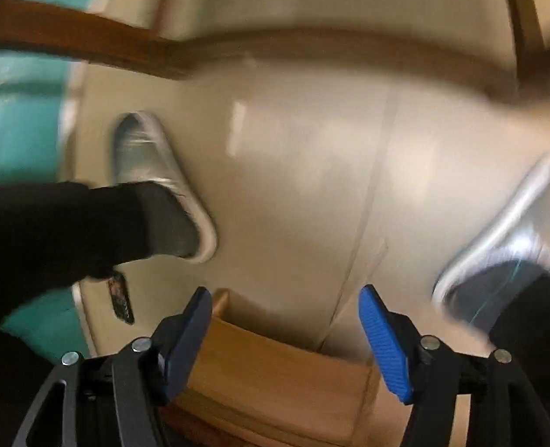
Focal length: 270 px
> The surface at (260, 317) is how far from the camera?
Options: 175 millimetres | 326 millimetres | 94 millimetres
326 millimetres
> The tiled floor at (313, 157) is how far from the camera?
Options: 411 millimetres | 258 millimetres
258 millimetres
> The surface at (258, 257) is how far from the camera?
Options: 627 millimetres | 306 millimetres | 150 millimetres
306 millimetres
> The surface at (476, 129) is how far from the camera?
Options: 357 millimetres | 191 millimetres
191 millimetres
